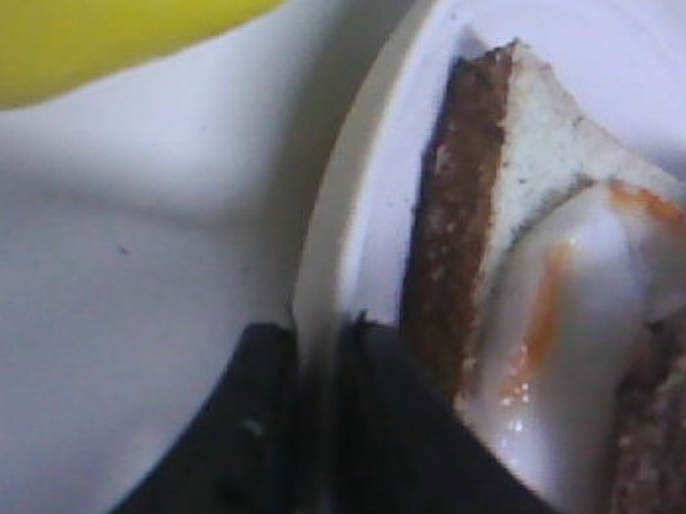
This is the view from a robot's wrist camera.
Question: Check which of the spot at pixel column 463, row 101 and the spot at pixel column 178, row 323 is farther from the camera. Tell me briefly.
Answer: The spot at pixel column 463, row 101, by depth.

Question: How far is the spot at pixel column 406, row 74 located from the spot at pixel column 629, row 277 (centimetres)? Tell me briefly.
Answer: About 7 cm.

Question: How far off is the spot at pixel column 89, row 429 from the spot at pixel column 178, row 323 (centimetres)? Tell me briefly.
Answer: Straight line: 2 cm.

Question: Tell me how far into the scene the spot at pixel column 629, row 277 sits, measured from the camera. In centimetres, please. Tell me briefly.
Answer: I'd estimate 18 cm.

Question: dist the spot at pixel column 204, row 370 to the spot at pixel column 463, row 101 (centimetres)? Tell me briefly.
Answer: 7 cm or so.

